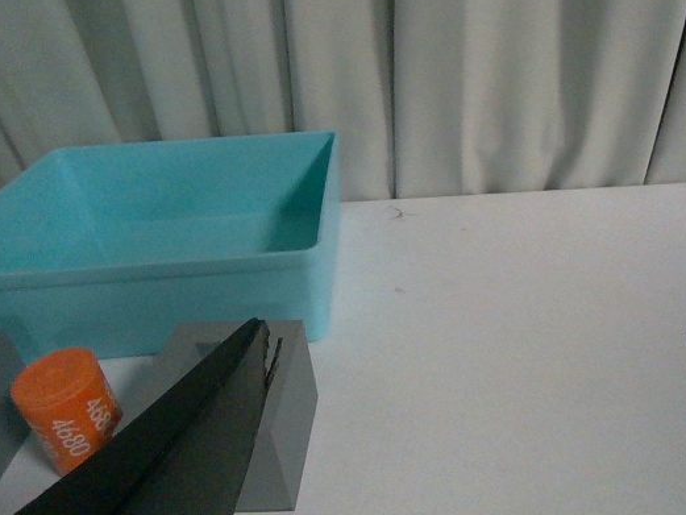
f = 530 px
| the round orange cylinder at 63,395 left-right relation to gripper | left |
| fingertip plane to the round orange cylinder at 63,395 | 14 cm |
